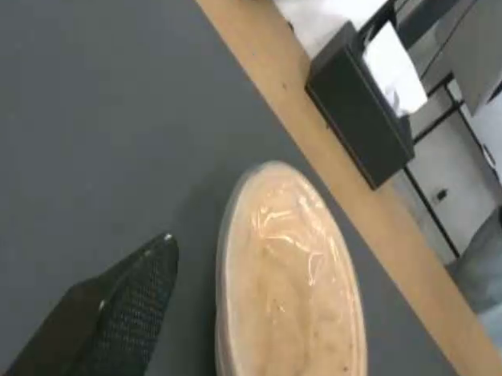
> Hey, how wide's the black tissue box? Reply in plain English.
I'd put it at 0.096m.
